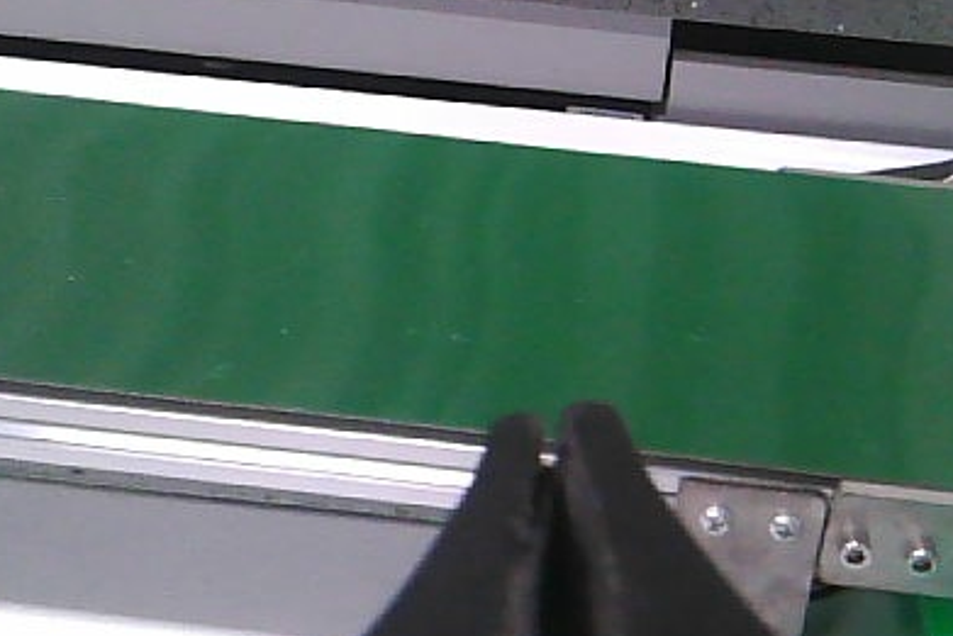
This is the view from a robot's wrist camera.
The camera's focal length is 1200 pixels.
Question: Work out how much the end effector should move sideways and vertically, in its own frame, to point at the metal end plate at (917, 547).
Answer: right: 80mm, then down: 102mm

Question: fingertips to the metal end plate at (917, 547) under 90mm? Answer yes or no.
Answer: no

